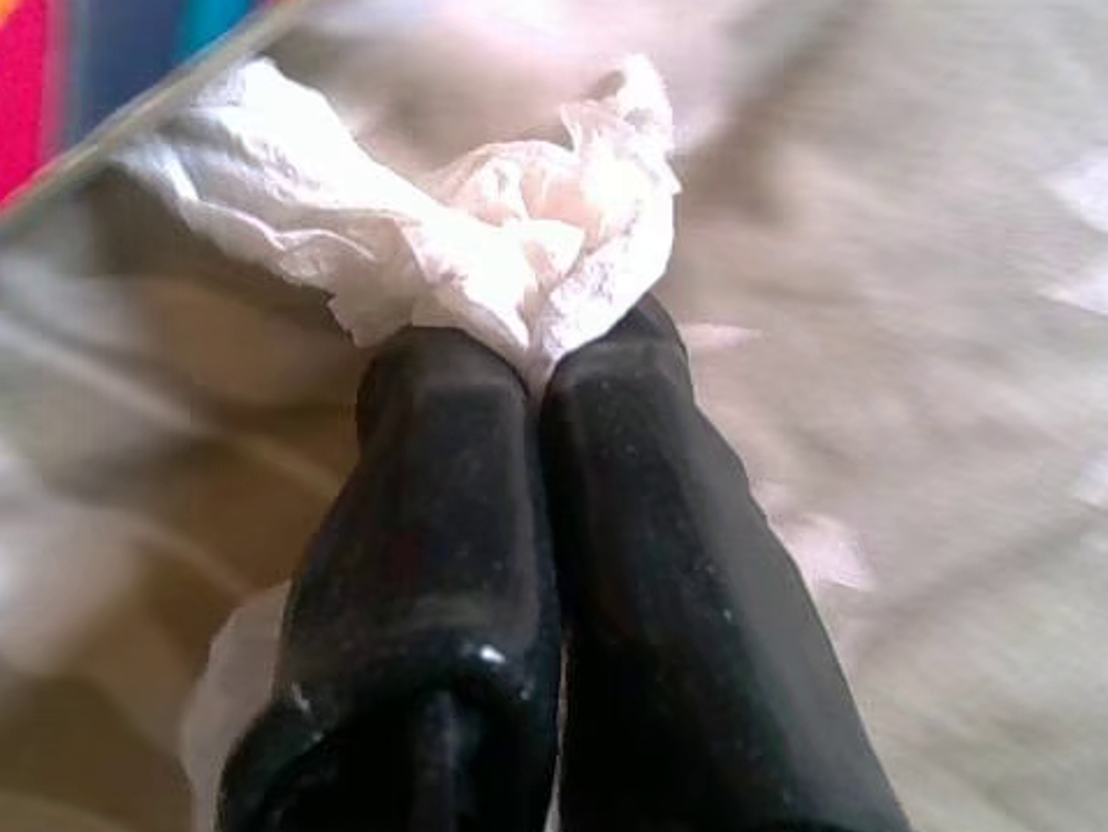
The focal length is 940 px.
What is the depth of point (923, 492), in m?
0.103
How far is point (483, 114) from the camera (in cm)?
9.3
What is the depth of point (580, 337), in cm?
8.8
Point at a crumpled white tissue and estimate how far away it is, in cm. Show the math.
Position in the image: (487, 239)
Edge pixels: (189, 225), (674, 219)
Size in the image = sqrt((674 - 189)**2 + (225 - 219)**2) = 485 px
Physical size ~ 4.9 cm
Distance from the camera = focal length * physical size / size in the image = 940 * 4.9 / 485 = 9.5 cm
